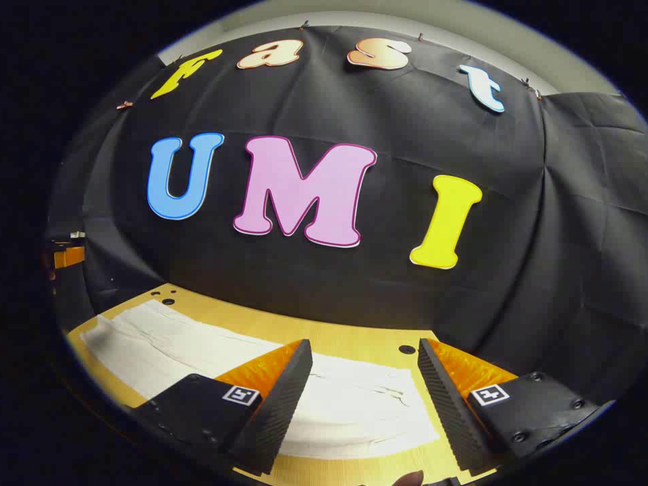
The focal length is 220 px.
Prompt: Compute the depth of the spot at 388,256 in camera coordinates.
(1) 0.40 m
(2) 0.67 m
Response: 2

Prompt: Find the distance between the spot at 491,252 and the spot at 296,285.
(1) 0.75 m
(2) 0.17 m
(3) 0.35 m
Response: 1

Prompt: What is the distance between the camera and the spot at 296,285?
(1) 1.16 m
(2) 0.72 m
Response: 2

Prompt: Please tell me the depth of the spot at 491,252 as seen from the camera.
(1) 0.39 m
(2) 0.23 m
(3) 0.64 m
Response: 3

Prompt: Tell me the distance from the viewpoint to the spot at 389,165.
(1) 0.59 m
(2) 1.30 m
Response: 1

